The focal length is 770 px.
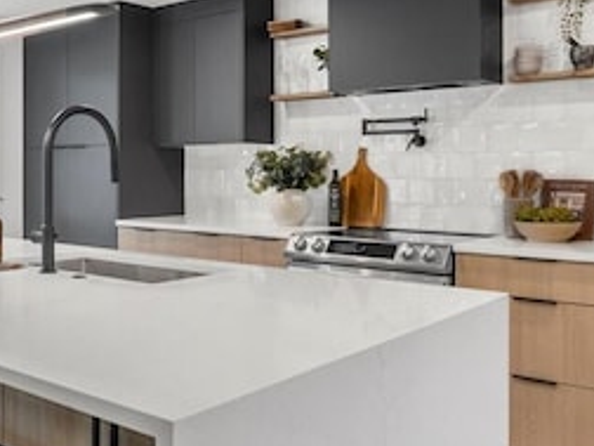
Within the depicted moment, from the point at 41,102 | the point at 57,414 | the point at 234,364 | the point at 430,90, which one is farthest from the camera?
the point at 41,102

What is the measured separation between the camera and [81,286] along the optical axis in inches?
78.5

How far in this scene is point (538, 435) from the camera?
3271 millimetres

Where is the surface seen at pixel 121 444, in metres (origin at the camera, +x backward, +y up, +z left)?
(-1.81, -0.52, 0.42)

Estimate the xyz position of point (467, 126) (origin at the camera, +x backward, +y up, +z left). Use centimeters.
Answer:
(-397, 48, -80)

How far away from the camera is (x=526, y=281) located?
3.26 meters

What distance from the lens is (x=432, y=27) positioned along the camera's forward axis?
3700mm

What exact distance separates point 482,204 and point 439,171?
0.26 metres

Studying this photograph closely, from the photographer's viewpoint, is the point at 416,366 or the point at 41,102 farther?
the point at 41,102

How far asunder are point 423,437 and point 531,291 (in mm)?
1816

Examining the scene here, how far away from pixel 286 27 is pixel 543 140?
1.50 meters

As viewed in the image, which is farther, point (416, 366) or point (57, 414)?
point (57, 414)

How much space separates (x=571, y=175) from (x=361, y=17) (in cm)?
120

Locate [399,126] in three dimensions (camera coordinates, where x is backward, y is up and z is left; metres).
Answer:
(-4.17, 0.51, -0.51)

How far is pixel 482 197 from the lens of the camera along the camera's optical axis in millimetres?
3954

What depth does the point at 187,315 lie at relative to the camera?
1.64 meters

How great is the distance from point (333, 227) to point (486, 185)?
78cm

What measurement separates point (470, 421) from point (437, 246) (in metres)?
1.67

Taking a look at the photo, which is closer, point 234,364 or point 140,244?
point 234,364

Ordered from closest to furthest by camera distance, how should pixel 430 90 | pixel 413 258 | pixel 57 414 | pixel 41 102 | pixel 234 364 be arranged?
pixel 234 364 < pixel 57 414 < pixel 413 258 < pixel 430 90 < pixel 41 102

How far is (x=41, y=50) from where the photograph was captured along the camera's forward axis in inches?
200

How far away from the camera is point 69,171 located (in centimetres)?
496

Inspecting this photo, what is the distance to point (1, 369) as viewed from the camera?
3.84ft
